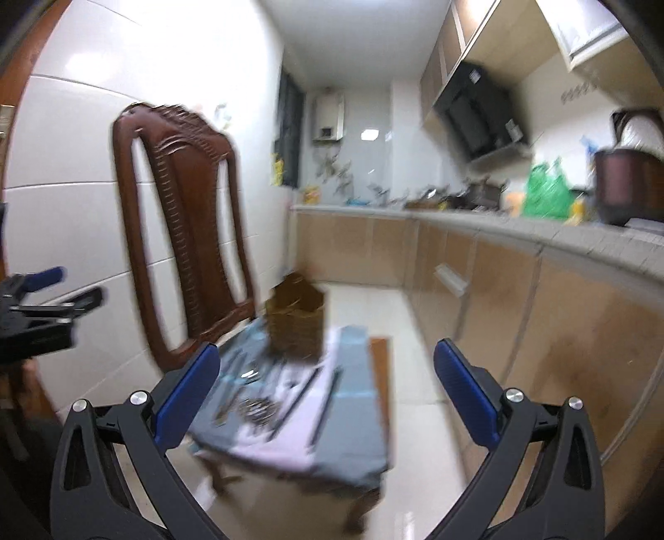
range the surface at <457, 213> to the surface at <375, 410>:
90.9 cm
closest between the surface at <508, 220> and the surface at <331, 51>:
the surface at <508, 220>
the surface at <155, 184>-to-surface at <457, 213> depth gap:
60.8 cm
distance camera to the surface at <465, 219>:
88.3 cm
depth at the surface at <421, 212>:
176.4 cm
the surface at <375, 410> distance from viewpoint:
40.1 cm
